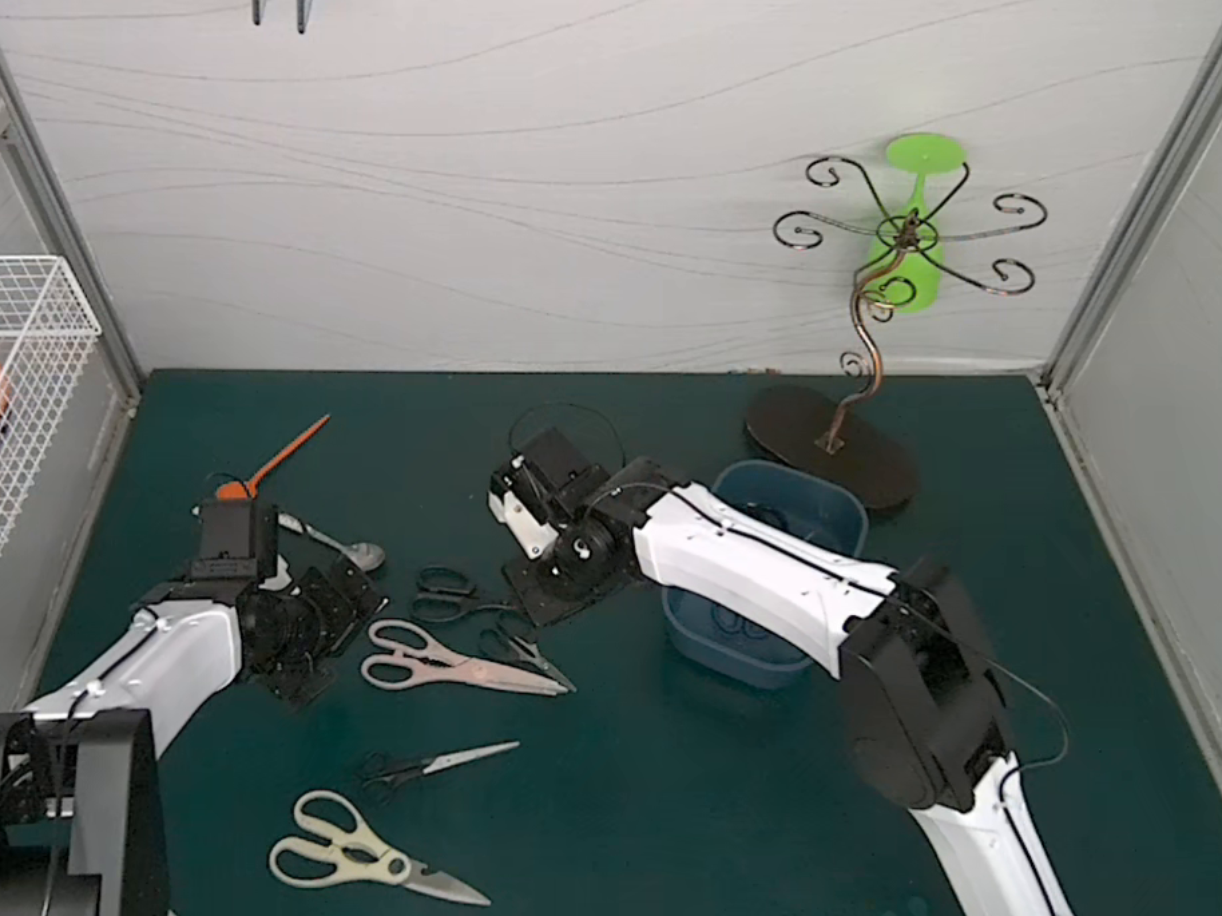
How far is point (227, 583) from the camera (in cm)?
70.1
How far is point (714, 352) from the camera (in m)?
1.245
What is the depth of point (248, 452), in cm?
115.2
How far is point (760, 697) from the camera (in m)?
0.962
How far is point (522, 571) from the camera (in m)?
0.861
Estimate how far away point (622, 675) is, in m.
0.974
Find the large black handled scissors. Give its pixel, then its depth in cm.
(455, 597), 102.9 cm
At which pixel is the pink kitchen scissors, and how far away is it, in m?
(403, 655), 0.984 m
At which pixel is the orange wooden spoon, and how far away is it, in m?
(293, 447), 1.162 m
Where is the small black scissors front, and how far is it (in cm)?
(383, 776), 90.5 cm
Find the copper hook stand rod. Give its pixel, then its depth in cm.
(907, 240), 91.6 cm
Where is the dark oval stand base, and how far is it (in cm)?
(869, 462), 112.8 cm
